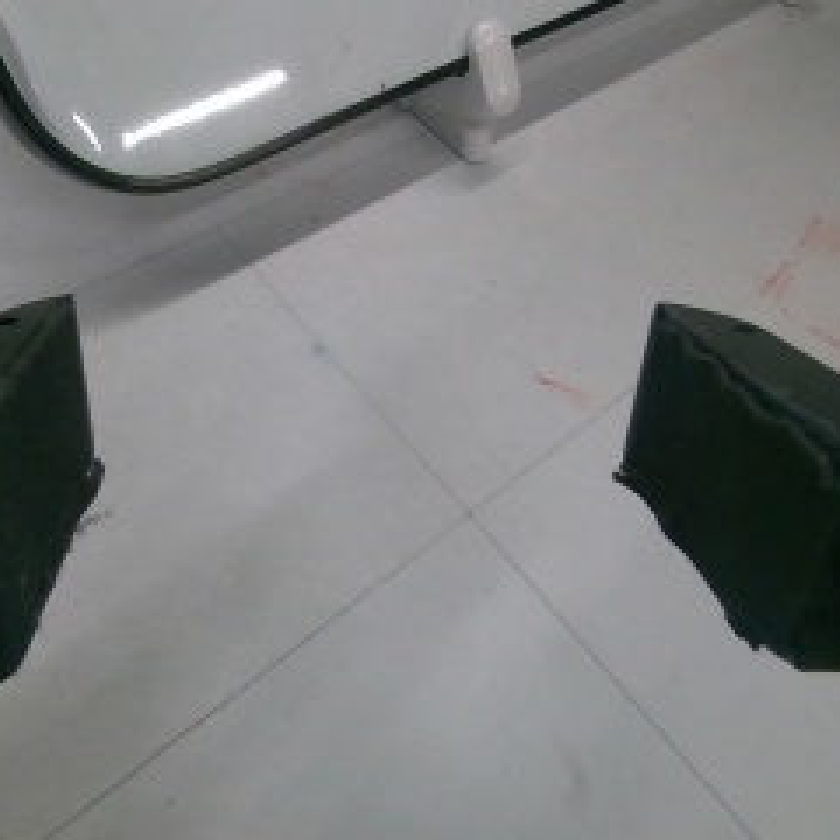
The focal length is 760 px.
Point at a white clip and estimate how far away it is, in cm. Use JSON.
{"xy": [456, 106], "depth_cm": 20.1}
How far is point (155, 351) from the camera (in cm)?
16.7
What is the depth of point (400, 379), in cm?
17.3
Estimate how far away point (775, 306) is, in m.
0.203
